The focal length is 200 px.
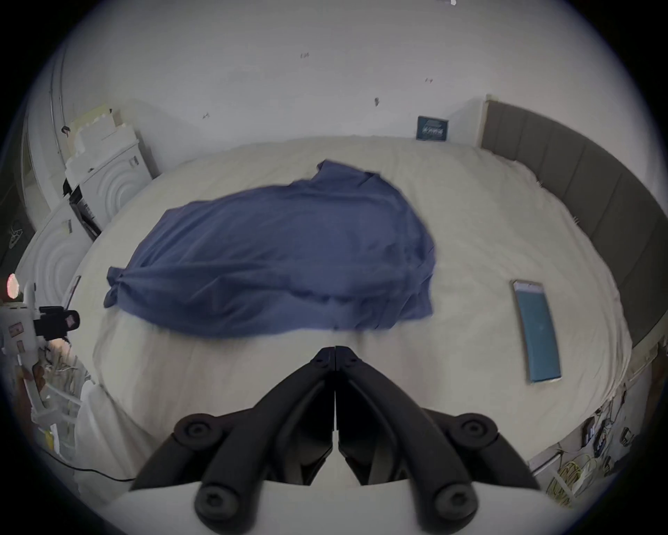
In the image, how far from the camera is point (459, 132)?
2.582ft

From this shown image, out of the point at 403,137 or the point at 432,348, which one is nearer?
the point at 432,348

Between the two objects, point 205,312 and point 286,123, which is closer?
point 205,312

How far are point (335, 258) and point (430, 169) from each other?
42.2 cm

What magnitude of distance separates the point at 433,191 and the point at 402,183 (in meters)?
0.074

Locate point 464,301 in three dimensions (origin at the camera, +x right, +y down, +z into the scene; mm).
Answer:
(170, 44, 218)

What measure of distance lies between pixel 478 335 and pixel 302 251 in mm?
267

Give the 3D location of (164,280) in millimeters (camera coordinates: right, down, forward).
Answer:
(-298, 22, 265)

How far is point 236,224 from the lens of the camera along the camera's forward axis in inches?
13.82

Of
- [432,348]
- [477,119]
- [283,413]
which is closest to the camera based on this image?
[283,413]

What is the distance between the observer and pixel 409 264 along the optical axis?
10.25 inches

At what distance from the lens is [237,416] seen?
2.07 inches

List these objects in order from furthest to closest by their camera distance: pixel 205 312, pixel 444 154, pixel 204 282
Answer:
pixel 444 154, pixel 204 282, pixel 205 312

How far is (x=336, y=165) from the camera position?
0.399 metres

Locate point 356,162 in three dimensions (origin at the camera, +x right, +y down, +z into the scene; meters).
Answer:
(0.065, -0.301, 0.513)

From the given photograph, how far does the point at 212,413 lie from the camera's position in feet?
0.491

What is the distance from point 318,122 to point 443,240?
0.952m

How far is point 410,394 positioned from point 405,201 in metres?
0.319

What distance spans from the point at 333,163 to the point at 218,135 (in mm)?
1017

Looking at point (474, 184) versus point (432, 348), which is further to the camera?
point (474, 184)

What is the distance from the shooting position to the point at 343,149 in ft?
2.045

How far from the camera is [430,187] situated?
0.396 meters

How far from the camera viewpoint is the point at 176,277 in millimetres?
266
